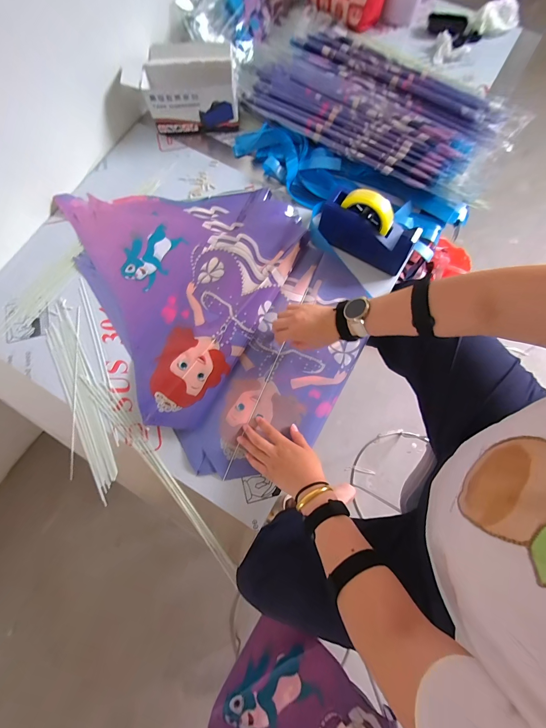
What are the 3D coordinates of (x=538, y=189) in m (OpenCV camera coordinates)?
(1.225, -0.802, 1.311)

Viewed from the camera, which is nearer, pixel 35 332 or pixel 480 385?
pixel 480 385

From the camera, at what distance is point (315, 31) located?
0.77m

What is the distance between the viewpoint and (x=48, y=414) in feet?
1.96

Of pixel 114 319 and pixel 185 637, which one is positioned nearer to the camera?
pixel 114 319

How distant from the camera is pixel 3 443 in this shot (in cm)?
127.0

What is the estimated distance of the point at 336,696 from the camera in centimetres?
48.8

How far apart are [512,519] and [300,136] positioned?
32.80 inches

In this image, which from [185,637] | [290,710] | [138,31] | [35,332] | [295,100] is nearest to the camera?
[290,710]

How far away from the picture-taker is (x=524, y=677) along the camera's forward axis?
6.72 inches

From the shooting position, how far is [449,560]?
25.9 centimetres

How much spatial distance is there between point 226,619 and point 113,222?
118.1cm

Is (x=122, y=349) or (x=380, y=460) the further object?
(x=380, y=460)

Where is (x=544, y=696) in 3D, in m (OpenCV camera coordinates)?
(0.150, 0.183, 0.159)

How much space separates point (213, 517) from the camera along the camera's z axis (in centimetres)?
53.2

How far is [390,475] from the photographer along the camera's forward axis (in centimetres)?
101.5

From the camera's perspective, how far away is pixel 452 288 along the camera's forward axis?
1.190ft

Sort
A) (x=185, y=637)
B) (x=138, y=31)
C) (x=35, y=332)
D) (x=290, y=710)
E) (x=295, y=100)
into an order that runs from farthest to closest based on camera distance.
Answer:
(x=185, y=637), (x=138, y=31), (x=295, y=100), (x=35, y=332), (x=290, y=710)

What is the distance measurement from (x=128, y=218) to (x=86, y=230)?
0.341 ft

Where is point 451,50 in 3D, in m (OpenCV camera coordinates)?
(0.533, -0.934, 0.848)

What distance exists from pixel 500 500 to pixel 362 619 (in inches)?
7.59

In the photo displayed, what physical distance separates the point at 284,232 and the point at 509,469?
0.59 m

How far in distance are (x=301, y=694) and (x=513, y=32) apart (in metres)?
1.81
